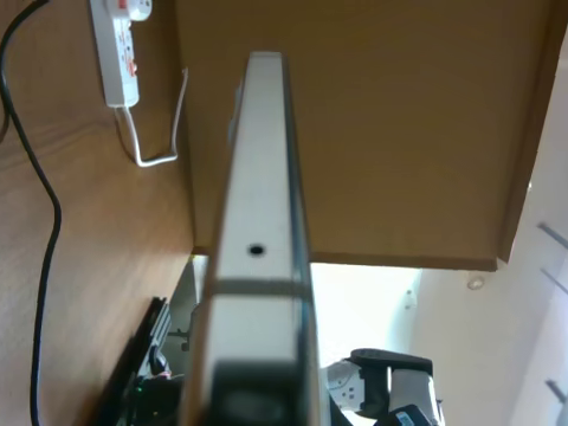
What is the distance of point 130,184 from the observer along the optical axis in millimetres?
555

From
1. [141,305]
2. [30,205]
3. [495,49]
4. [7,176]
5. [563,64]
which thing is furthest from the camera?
[563,64]

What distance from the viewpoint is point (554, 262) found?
2684 millimetres

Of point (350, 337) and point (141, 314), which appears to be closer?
point (141, 314)

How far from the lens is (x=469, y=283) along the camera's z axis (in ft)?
9.239

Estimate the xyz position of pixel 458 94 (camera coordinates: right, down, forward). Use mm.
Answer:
(375, -256, 839)

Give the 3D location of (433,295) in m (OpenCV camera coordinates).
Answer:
(1.100, 0.607, 2.871)

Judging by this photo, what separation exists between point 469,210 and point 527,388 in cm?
288.3

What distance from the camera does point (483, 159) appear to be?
0.890 meters

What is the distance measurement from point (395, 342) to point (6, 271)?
3.125 metres

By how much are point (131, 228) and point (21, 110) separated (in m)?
0.269

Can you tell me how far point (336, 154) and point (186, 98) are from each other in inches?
14.17

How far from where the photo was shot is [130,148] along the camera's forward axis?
1.814 feet

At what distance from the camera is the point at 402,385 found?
515 millimetres

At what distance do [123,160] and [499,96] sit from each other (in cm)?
77.7

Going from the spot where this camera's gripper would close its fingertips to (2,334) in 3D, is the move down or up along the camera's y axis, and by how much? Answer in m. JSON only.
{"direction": "down", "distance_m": 0.063}

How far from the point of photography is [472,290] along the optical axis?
2835 mm

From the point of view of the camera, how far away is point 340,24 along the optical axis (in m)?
0.788

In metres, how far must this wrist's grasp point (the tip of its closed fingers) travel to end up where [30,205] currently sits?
0.324

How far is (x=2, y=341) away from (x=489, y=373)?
3.555m

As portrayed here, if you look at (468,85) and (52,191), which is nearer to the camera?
(52,191)

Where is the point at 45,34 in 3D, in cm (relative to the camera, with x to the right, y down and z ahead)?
(-22.5, -16.8, 35.0)

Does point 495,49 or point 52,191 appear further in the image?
point 495,49

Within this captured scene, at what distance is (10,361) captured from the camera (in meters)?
0.304

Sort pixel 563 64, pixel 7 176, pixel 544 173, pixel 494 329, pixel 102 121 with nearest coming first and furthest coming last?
1. pixel 7 176
2. pixel 102 121
3. pixel 563 64
4. pixel 544 173
5. pixel 494 329

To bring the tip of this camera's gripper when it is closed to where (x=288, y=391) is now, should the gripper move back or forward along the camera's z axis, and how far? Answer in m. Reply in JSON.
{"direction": "back", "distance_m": 0.040}

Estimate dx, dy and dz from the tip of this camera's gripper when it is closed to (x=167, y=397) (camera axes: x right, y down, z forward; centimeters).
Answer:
(-14.9, 20.9, 40.3)
